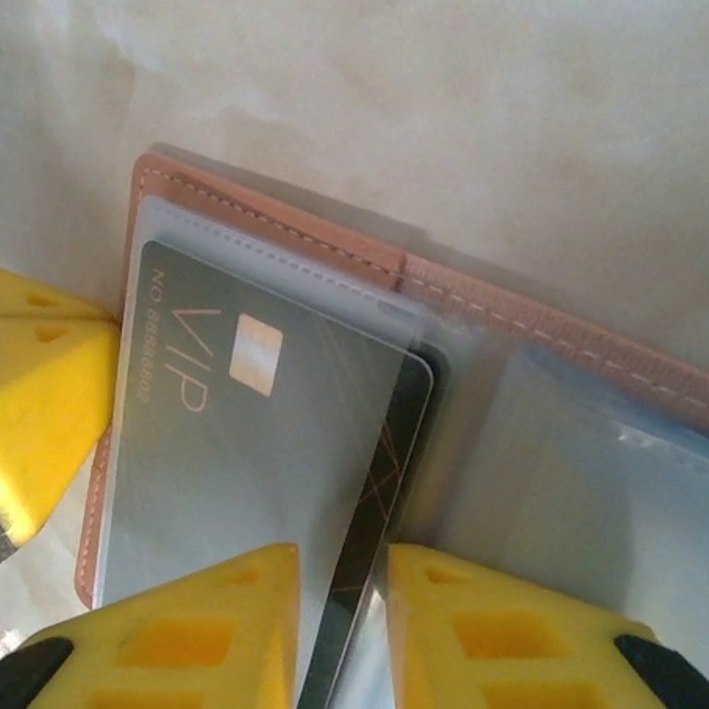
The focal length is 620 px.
Query: Give the two-axis move, ignoring depth, that centers the gripper on the silvery-grey credit card at (249, 444). Answer in cm.
Result: 1.5 left, then 1.5 up
Query: How far does the hand have to reach forward to get level with the silvery-grey credit card at (249, 444), in cm? Leave out the unit.
Result: 1.2
